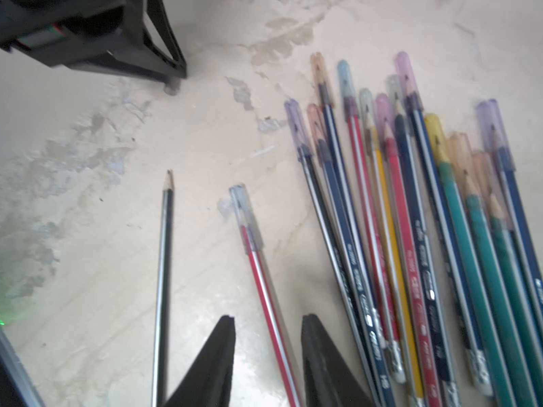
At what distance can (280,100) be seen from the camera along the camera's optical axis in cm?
18.8

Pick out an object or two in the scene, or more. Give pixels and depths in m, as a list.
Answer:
- red-striped pencil (261,282): 0.151 m
- bare black pencil (165,264): 0.164 m

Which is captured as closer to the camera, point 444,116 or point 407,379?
point 407,379

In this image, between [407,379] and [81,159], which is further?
[81,159]

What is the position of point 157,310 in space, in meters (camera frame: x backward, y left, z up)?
(-0.156, 0.078, -0.069)

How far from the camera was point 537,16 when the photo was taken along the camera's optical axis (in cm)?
17.1

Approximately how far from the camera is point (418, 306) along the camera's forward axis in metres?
0.13

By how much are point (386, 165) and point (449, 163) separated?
0.118ft

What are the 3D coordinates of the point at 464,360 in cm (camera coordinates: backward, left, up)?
(-12.9, -10.7, -8.1)

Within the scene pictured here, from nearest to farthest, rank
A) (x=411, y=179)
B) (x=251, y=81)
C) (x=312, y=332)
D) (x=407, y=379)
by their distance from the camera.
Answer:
(x=312, y=332)
(x=407, y=379)
(x=411, y=179)
(x=251, y=81)

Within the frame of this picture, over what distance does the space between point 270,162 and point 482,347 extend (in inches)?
6.36

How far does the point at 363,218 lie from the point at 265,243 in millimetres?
68

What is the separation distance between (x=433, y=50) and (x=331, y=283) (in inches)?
7.18

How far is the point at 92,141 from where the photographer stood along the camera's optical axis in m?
0.21

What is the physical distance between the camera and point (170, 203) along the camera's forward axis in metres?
0.18

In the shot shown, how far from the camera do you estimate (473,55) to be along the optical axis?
0.17m

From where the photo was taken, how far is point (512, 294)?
0.422 feet

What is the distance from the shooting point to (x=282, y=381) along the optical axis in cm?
13.9
